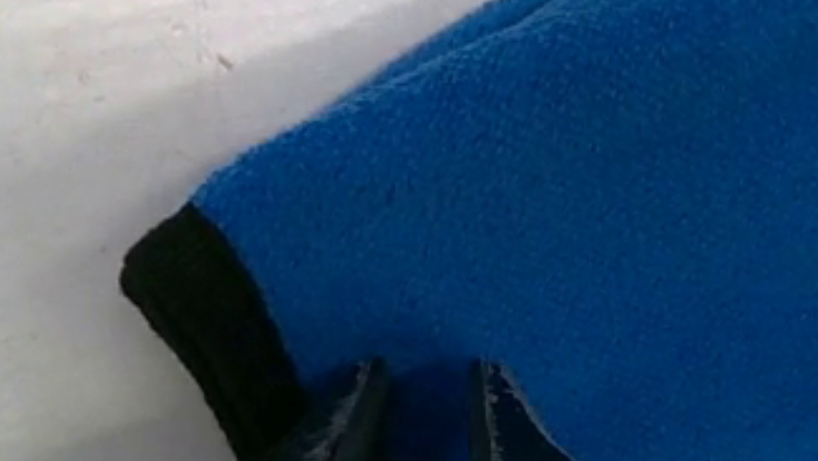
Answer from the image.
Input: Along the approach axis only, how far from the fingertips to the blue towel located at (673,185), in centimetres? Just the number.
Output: 3.2
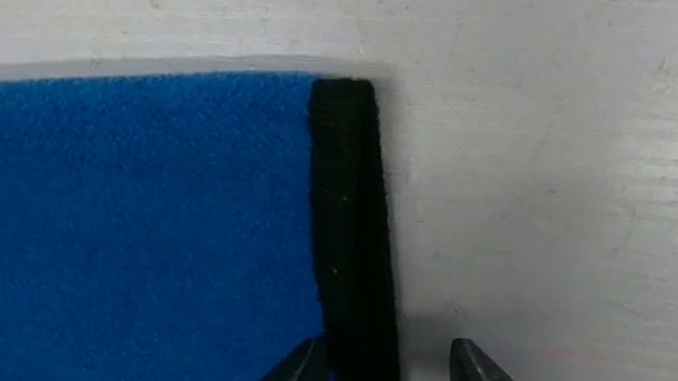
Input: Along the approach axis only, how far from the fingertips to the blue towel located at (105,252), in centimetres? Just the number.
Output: 2.0
